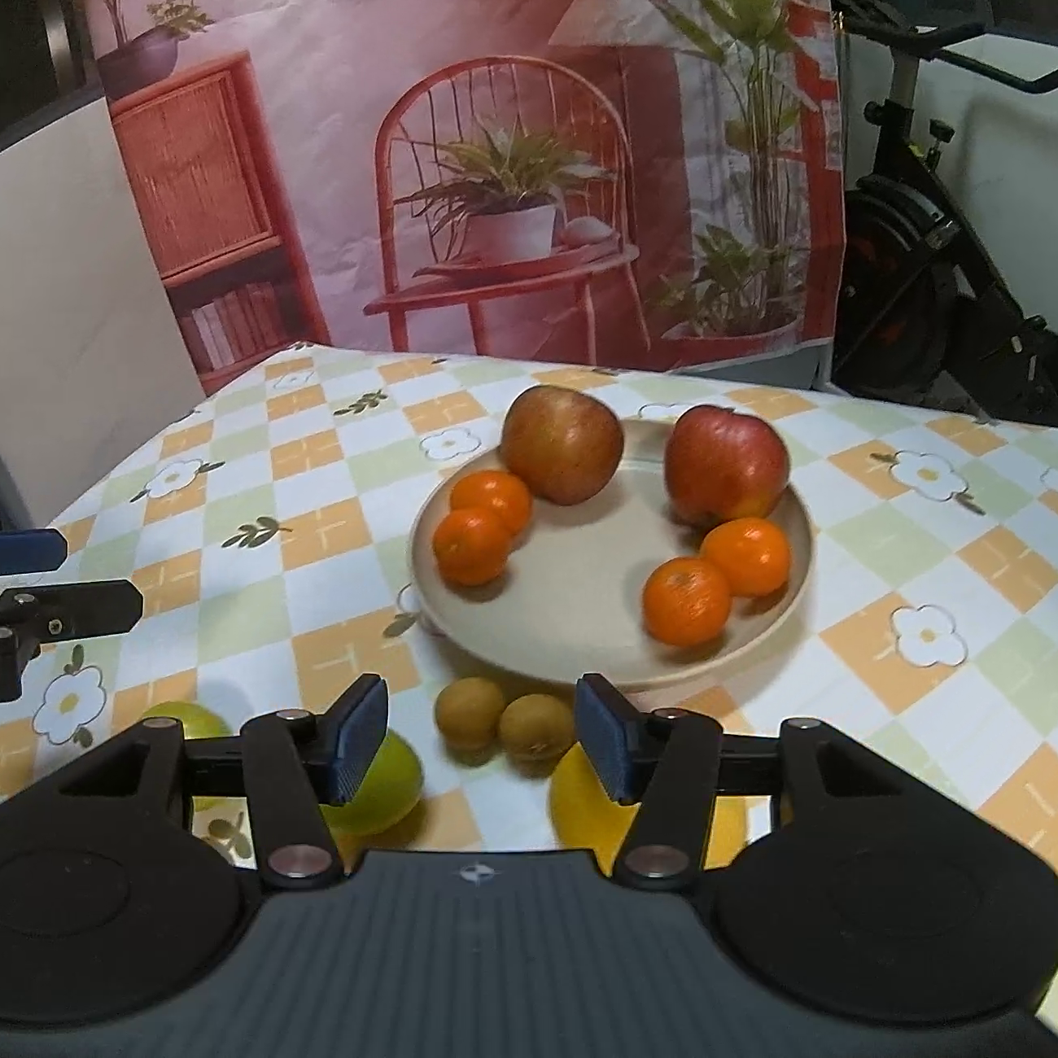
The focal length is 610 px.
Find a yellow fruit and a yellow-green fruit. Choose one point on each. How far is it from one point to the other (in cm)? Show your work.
Yellow fruit: pixel (537, 729), depth: about 20.9 cm
Yellow-green fruit: pixel (469, 706), depth: about 22.1 cm
Gap in the image plane: about 2.5 cm
Depth gap = 22.1 - 20.9 = 1.2 cm
Straight-line distance = sqrt(gap in the image plane^2 + depth gap^2) = sqrt(2.5^2 + 1.2^2) = 2.8 cm
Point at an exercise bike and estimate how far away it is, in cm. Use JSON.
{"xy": [935, 328], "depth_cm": 90.4}
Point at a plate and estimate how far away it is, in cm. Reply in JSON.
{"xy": [560, 618], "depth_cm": 27.1}
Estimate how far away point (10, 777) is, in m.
0.239
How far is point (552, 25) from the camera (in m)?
0.654
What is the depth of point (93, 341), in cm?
99.8
